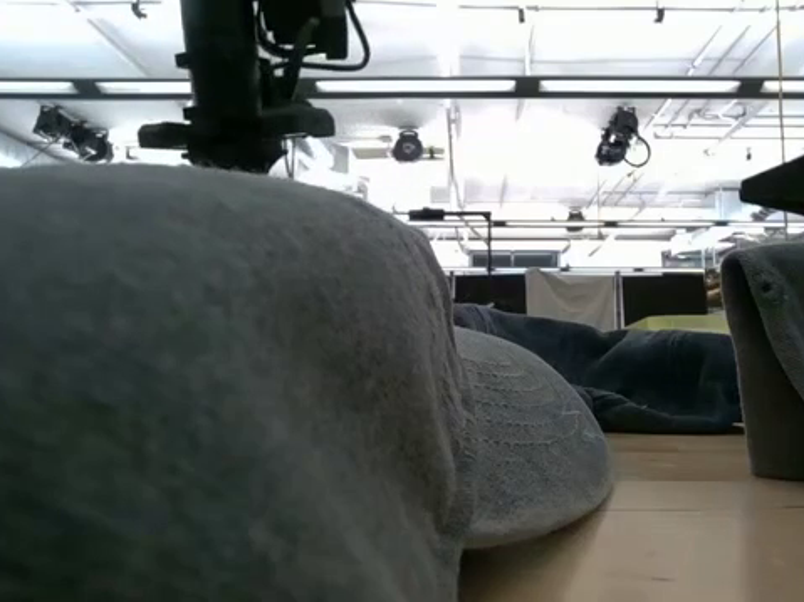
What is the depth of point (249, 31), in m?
0.446
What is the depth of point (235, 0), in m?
0.434
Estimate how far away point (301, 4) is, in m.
0.441
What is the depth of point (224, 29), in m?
0.432
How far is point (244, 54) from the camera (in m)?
0.443
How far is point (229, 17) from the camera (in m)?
0.432
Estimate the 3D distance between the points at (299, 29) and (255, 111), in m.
0.090
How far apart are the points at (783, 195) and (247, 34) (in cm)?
44.1
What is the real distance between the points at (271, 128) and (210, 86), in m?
0.074
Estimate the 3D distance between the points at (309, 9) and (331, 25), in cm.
2.1
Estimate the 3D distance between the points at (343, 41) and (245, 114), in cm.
10.6
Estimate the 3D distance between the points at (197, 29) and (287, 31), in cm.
6.9
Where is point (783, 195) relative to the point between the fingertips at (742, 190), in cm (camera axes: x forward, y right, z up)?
-3.0, 1.6, -1.0
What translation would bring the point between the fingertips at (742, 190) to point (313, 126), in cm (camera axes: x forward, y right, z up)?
-2.2, -34.5, 4.5
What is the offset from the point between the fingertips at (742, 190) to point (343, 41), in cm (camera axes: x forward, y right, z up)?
2.6, -33.2, 13.4
